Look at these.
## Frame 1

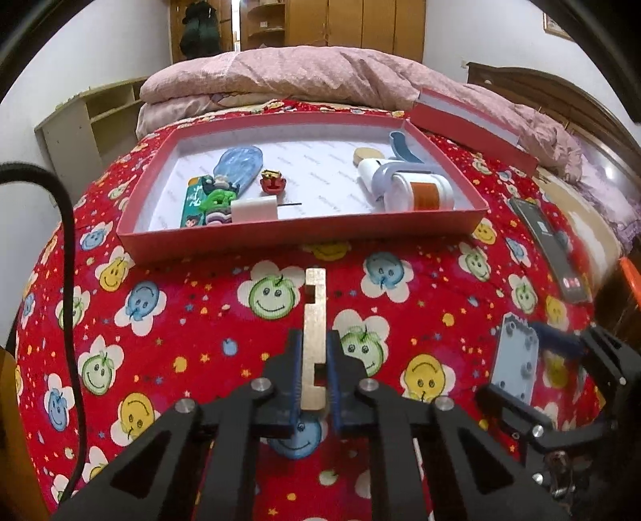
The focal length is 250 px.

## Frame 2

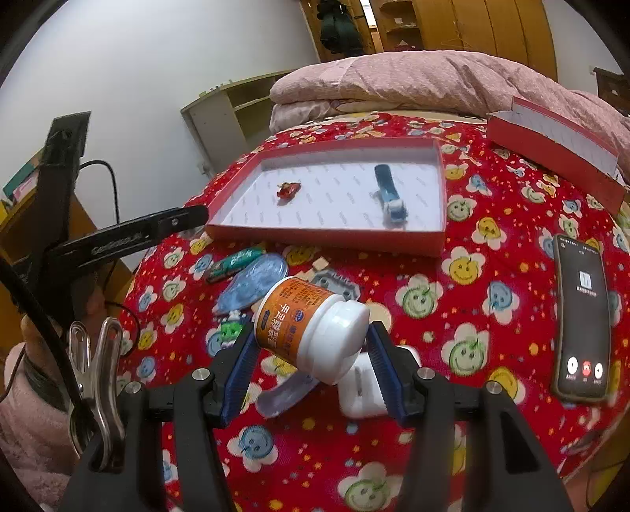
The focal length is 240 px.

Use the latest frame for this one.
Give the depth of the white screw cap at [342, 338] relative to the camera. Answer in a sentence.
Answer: From where the picture was taken, the white screw cap at [342, 338] is about 9.3 centimetres away.
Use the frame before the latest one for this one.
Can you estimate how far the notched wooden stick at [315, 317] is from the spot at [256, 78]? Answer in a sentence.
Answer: The real-world distance between the spot at [256, 78] and the notched wooden stick at [315, 317] is approximately 72.8 centimetres.
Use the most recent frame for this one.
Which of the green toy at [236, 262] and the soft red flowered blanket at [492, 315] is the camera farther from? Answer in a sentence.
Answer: Comparing the soft red flowered blanket at [492, 315] and the green toy at [236, 262], the more distant object is the green toy.
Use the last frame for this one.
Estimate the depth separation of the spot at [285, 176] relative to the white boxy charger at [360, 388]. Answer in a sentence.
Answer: Compared with the white boxy charger at [360, 388], the spot at [285, 176] is farther from the lens by 21.4 centimetres.
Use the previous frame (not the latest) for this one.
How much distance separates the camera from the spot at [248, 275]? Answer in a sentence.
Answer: The z-distance from the camera to the spot at [248, 275] is 14.7 centimetres.
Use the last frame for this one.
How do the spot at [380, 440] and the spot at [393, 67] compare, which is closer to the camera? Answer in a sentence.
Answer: Of the spot at [380, 440] and the spot at [393, 67], nearest the camera position is the spot at [380, 440].
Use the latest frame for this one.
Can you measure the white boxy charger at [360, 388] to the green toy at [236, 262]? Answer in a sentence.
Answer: In the real scene, the white boxy charger at [360, 388] and the green toy at [236, 262] are separated by 17.9 centimetres, point to point.
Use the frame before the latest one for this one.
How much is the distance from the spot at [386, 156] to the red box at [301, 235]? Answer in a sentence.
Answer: A string stretched from the spot at [386, 156] to the red box at [301, 235] would measure 17.1 centimetres.
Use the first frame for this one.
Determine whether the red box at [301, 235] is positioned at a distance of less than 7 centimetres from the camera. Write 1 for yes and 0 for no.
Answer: 0
